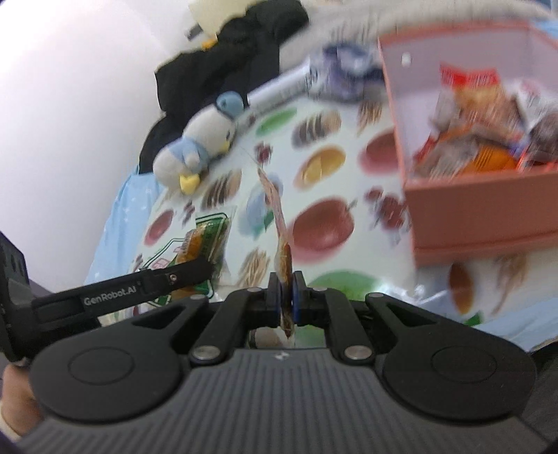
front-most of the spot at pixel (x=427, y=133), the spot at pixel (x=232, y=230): the spot at pixel (x=427, y=133)
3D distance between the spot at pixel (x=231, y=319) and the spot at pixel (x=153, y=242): 528mm
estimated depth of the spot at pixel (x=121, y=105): 1353mm
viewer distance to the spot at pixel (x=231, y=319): 75mm
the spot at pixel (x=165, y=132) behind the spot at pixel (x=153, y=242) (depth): 248mm
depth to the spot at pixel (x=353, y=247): 287mm
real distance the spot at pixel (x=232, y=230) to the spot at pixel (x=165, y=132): 564mm
